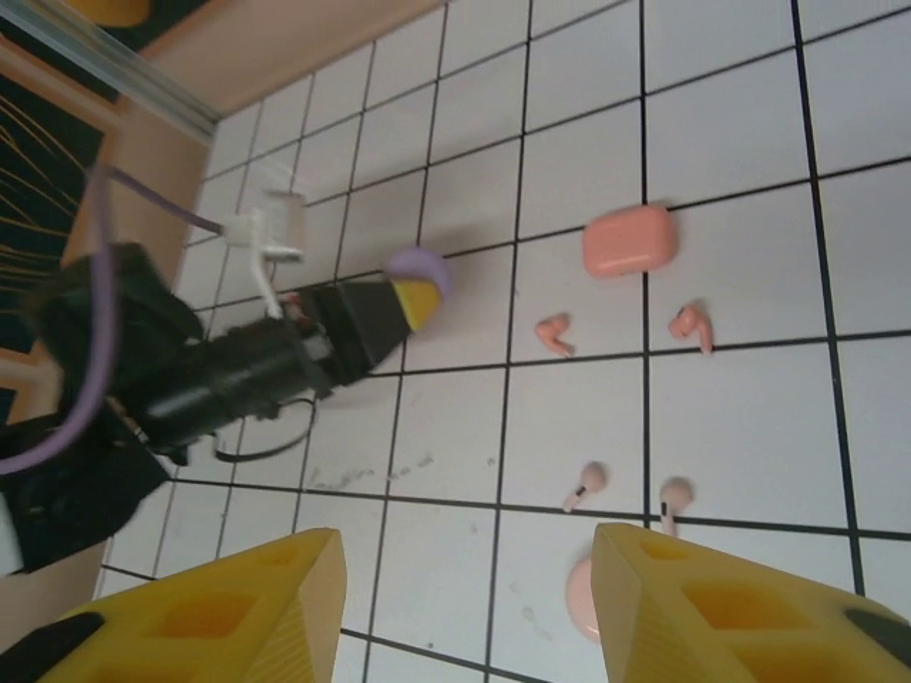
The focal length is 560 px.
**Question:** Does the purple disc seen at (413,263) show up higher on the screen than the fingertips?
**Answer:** Yes

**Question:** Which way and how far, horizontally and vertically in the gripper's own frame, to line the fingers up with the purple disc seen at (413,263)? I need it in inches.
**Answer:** Left: 1.2 in, then down: 1.9 in

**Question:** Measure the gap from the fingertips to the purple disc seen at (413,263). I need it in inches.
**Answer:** ~12.1 in

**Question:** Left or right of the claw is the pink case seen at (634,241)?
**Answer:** Right

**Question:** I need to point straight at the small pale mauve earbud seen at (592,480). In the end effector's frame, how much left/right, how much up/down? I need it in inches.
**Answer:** Right: 3.2 in, then down: 6.2 in

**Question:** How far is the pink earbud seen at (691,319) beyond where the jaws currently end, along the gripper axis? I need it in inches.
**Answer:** ~9.5 in

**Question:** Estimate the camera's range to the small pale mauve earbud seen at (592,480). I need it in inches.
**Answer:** ~13.7 in

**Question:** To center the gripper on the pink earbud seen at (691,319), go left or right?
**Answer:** Right

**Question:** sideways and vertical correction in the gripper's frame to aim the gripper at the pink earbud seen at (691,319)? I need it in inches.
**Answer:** Right: 5.5 in, then down: 2.5 in

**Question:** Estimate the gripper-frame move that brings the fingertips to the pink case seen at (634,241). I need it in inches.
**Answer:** Right: 4.4 in, then down: 1.1 in, then forward: 11.3 in

